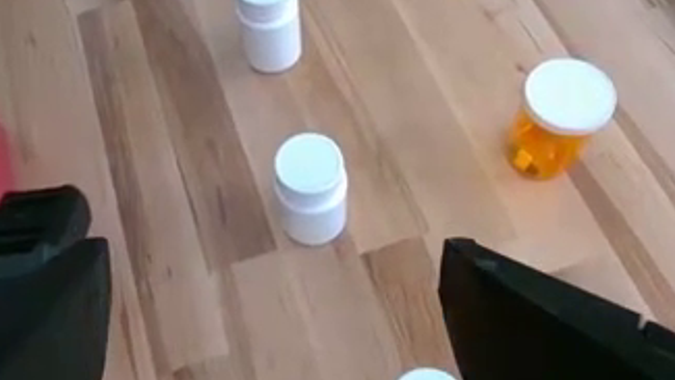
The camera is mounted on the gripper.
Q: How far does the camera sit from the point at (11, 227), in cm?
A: The depth is 24.6 cm.
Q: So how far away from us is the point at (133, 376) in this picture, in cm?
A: Depth: 37.2 cm.
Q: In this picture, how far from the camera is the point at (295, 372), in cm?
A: Maybe 37.6 cm.
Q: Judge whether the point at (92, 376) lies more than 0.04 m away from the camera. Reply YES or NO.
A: YES.
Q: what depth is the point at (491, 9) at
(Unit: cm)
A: 48.2 cm from the camera.
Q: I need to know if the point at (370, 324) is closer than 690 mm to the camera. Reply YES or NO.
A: YES.
